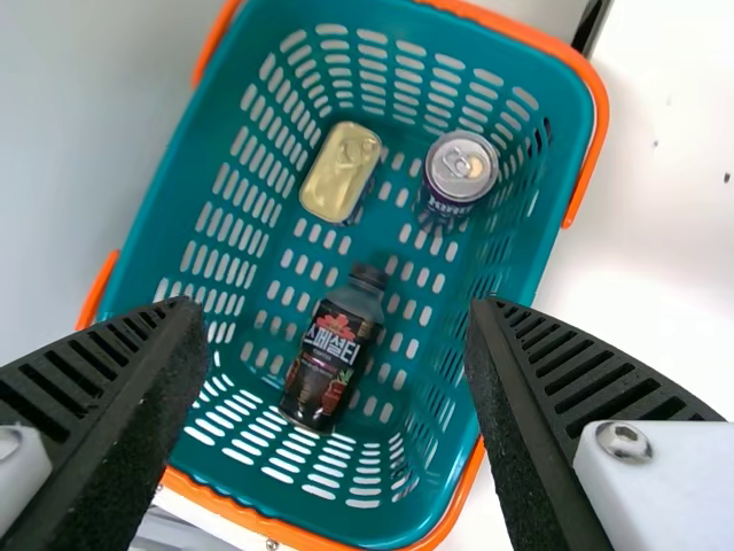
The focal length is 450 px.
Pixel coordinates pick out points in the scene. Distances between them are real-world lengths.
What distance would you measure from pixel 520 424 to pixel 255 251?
0.400m

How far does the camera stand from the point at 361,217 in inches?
19.40

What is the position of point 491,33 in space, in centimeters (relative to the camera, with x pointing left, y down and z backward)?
(-8.9, -16.7, -31.7)

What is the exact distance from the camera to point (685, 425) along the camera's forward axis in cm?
6.7

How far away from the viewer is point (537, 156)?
354mm

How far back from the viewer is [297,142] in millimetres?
452

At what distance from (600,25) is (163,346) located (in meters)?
0.421

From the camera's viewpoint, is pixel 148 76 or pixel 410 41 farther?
pixel 148 76

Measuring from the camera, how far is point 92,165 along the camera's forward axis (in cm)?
39.0

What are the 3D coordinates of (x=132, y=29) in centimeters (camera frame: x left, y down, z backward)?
(20.6, -21.0, -38.9)

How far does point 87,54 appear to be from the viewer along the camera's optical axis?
39.0 centimetres

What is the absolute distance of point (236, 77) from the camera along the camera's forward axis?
0.327 metres

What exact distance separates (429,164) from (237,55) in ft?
0.521

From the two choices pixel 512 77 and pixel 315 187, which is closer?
pixel 512 77

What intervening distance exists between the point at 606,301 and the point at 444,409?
146 millimetres

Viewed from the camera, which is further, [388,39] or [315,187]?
[315,187]

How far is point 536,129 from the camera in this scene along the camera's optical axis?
0.362 m

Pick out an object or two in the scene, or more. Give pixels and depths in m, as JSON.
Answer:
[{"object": "coffee bottle", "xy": [330, 359], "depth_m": 0.409}, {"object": "can", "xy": [461, 167], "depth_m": 0.336}, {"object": "flat tin", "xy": [342, 173], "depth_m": 0.447}]
